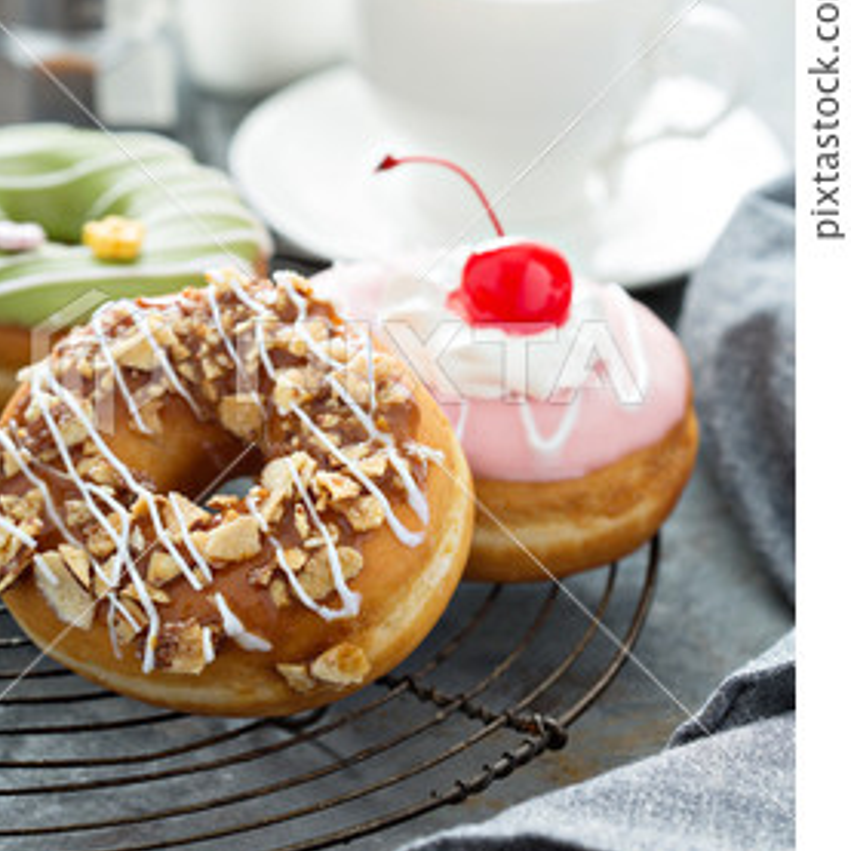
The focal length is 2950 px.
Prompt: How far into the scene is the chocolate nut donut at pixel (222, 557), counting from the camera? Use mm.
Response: 587

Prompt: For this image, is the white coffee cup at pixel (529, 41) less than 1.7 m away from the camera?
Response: Yep.

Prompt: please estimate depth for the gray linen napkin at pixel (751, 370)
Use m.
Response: 0.69

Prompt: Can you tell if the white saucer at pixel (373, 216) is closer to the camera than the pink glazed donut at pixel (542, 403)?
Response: Nope.

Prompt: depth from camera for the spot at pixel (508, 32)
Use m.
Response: 0.74

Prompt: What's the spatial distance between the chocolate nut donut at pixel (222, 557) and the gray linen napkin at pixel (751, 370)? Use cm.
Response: 16

